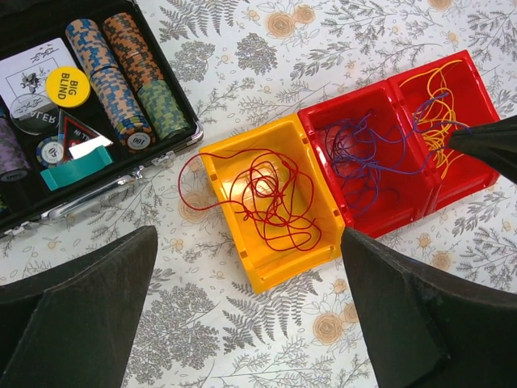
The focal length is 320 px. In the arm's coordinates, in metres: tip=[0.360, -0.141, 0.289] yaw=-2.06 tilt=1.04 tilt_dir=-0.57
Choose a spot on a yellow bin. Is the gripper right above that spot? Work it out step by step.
Yellow bin: pixel (268, 267)
Spot straight below the gripper: (222, 242)
Offset right in the image ~ 0.054 m
Offset up in the image ~ -0.030 m
Image right, in the arm's axes = (cos(yaw), sin(yaw)) = (cos(-2.06), sin(-2.06)) = (-0.470, -0.883)
Image up, in the arm's axes = (-sin(yaw), cos(yaw)) = (0.883, -0.470)
Move = offset right * image right + offset up * image up = 0.054 * (-0.470, -0.883) + (-0.030) * (0.883, -0.470) = (-0.052, -0.034) m
Goal = tip + move = (0.360, -0.141) + (-0.052, -0.034) = (0.308, -0.175) m
Length of the move = sqrt((-0.052)**2 + (-0.034)**2) = 0.062 m
Lined up (within 0.02 m)? 0.062 >= 0.02, so no
